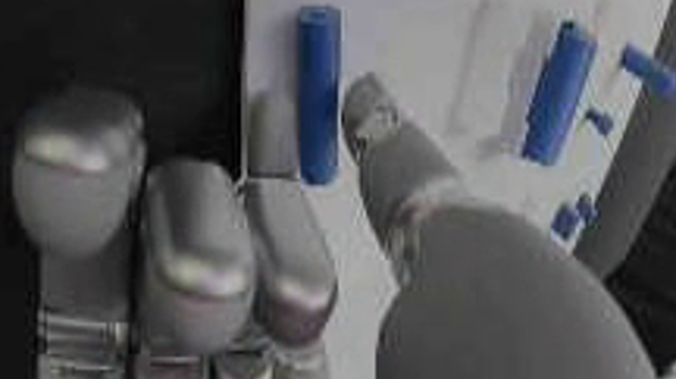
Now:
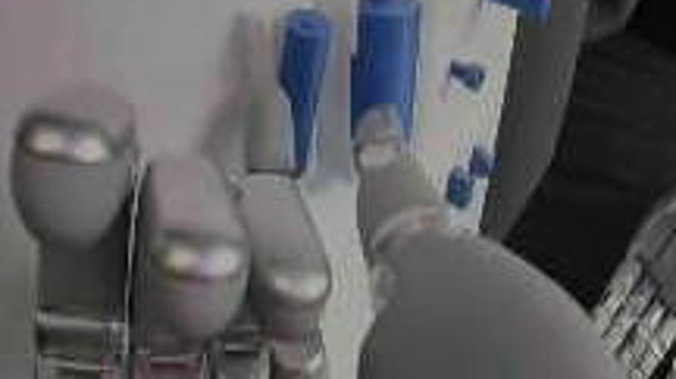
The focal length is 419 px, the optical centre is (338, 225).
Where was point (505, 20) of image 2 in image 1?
[632, 89]
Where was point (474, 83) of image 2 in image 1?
[604, 130]
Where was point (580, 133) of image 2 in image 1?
[652, 251]
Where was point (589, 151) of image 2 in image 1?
[657, 272]
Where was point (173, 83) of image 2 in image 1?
[442, 17]
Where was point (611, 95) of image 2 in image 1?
out of view
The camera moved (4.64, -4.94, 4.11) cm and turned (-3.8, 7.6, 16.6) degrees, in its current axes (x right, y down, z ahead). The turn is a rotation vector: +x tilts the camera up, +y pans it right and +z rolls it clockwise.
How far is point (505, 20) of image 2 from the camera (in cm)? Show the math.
Match in image 1: (632, 89)
Lens distortion: too large to triangulate
Depth by eye ≈ 29.3 cm
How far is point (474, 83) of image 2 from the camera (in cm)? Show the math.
Match in image 1: (604, 130)
Lens distortion: too large to triangulate
Depth by eye ≈ 22.1 cm
